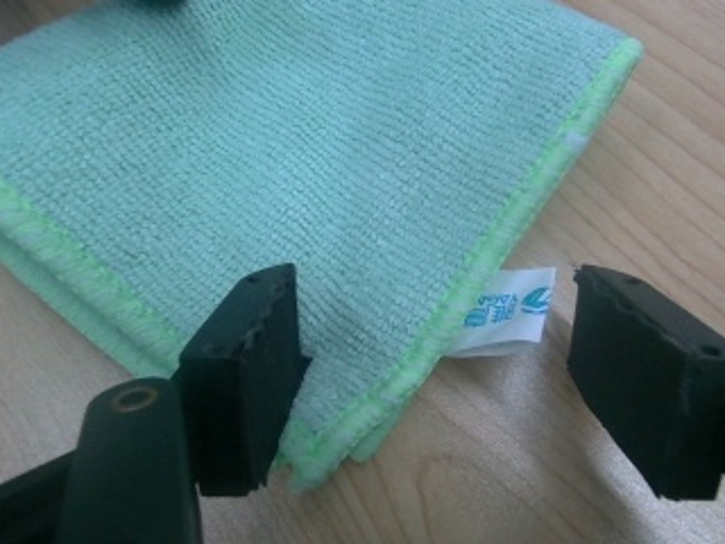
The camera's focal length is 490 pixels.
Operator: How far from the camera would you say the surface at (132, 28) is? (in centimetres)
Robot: about 11.8 cm
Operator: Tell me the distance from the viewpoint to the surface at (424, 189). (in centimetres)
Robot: about 10.5 cm
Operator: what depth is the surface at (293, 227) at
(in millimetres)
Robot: about 102 mm
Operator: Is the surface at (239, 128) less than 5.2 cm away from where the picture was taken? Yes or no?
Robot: no
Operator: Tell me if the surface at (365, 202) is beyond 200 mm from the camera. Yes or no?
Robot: no
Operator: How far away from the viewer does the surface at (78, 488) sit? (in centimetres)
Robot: about 5.0 cm
